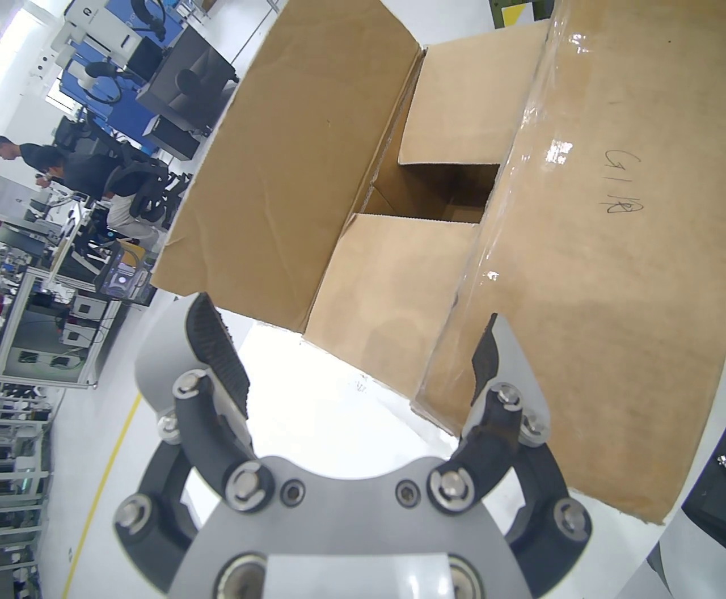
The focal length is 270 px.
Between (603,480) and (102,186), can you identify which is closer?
(603,480)

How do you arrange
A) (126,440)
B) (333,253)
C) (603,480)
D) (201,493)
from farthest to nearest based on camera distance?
(126,440)
(201,493)
(333,253)
(603,480)

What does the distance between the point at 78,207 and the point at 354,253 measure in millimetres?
3373

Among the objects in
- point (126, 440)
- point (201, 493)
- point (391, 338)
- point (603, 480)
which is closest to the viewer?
point (603, 480)

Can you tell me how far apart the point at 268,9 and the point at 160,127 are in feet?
6.768

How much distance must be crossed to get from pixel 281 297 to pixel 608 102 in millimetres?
255

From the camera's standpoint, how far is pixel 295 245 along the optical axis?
22.9 centimetres

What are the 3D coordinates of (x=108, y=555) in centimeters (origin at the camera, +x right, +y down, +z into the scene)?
(-178.2, 183.6, 172.2)

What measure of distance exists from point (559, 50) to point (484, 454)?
254 millimetres

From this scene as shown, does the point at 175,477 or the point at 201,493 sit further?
the point at 201,493

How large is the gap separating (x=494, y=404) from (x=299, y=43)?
0.911 ft

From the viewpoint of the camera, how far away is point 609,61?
149 millimetres

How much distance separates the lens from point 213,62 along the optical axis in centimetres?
262.5

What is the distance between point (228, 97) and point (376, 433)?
12.650ft

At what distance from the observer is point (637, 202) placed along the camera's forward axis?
12.7 centimetres

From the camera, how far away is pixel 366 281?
222 mm

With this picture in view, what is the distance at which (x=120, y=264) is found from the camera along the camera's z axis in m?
2.350

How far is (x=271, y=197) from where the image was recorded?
0.212 meters

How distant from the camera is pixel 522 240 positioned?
0.154 meters

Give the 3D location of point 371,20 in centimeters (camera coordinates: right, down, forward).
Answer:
(1.6, -25.3, 22.7)

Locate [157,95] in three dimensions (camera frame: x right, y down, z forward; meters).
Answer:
(-1.916, -2.029, 2.468)

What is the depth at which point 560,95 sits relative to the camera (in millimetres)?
160
